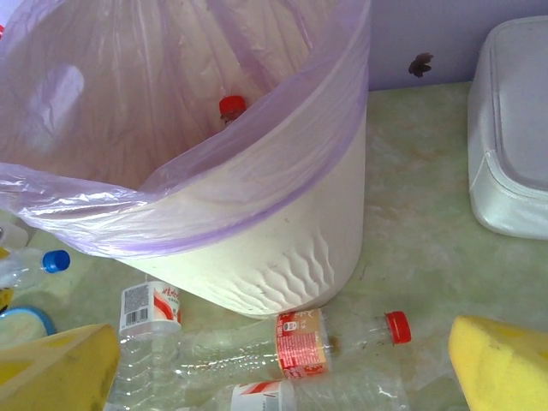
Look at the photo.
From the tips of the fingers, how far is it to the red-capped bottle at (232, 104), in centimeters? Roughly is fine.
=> Around 33 cm.
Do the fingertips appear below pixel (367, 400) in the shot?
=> No.
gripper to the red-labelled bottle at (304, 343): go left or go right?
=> Right.
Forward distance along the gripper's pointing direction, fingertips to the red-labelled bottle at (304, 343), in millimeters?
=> Around 161 mm.
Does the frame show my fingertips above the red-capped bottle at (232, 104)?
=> No.
